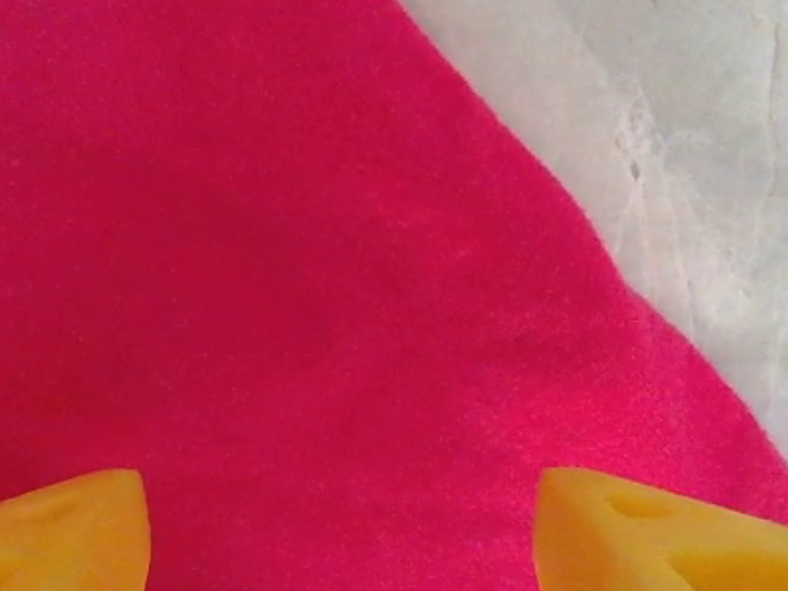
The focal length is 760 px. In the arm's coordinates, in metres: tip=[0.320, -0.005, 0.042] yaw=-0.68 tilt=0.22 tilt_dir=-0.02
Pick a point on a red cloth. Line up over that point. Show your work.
Red cloth: pixel (107, 180)
Spot straight below the gripper: (313, 409)
Error right in the image ≈ -0.026 m
Error up in the image ≈ 0.037 m
Image right, in the arm's axes = (cos(yaw), sin(yaw)) = (cos(-0.68), sin(-0.68)) = (0.778, -0.629)
Image up, in the arm's axes = (-sin(yaw), cos(yaw)) = (0.629, 0.778)
Move = error right × image right + error up × image up = -0.026 × (0.778, -0.629) + 0.037 × (0.629, 0.778) = (0.003, 0.045) m
Target = tip + move = (0.320, -0.005) + (0.003, 0.045) = (0.323, 0.040) m
Length of the move = √(0.003² + 0.045²) = 0.045 m
Lined up before moving (within 0.02 m)? 0.045 ≥ 0.02, so no
